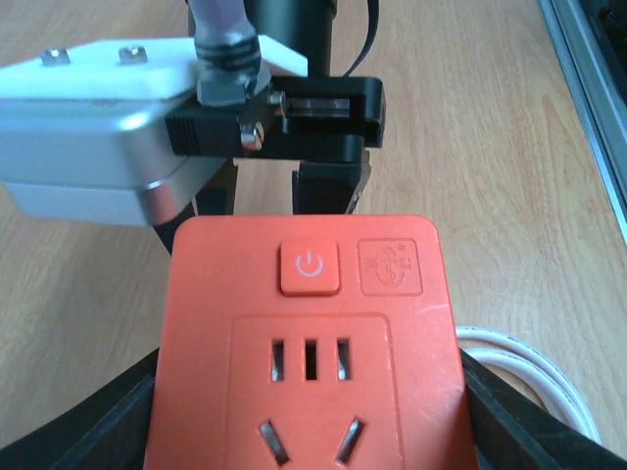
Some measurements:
Prompt: is the camera less than 3 cm away from the surface at <399, 364>
Response: no

Prompt: How much farther than the surface at <389, 273> is the surface at <462, 177> from the camera? Report lengths in cm. A rough figure will do.
Response: The distance from the camera to the surface at <462, 177> exceeds that to the surface at <389, 273> by 20 cm.

Prompt: Tell me the distance between the surface at <462, 177> and the surface at <535, 136>. Report lengths in cm. A rough figure will do.
Response: Measured in 3D, the distance from the surface at <462, 177> to the surface at <535, 136> is 8 cm.

Prompt: What's the camera depth reading for the surface at <157, 319>? Report lengths in cm. A rough figure will do.
Response: The surface at <157, 319> lies at roughly 24 cm from the camera.

Prompt: What's the camera's distance to the surface at <535, 136>? Report lengths in cm. A rough figure will do.
Response: The photo places the surface at <535, 136> at a depth of 30 cm.

Prompt: distance the surface at <399, 364> and the surface at <389, 273>
Report lengths in cm. A rough figure will do.
Response: The distance from the surface at <399, 364> to the surface at <389, 273> is 2 cm.

Prompt: Say the depth of the surface at <603, 293>. Report lengths in cm. A rough figure will do.
Response: The z-distance from the camera to the surface at <603, 293> is 23 cm.

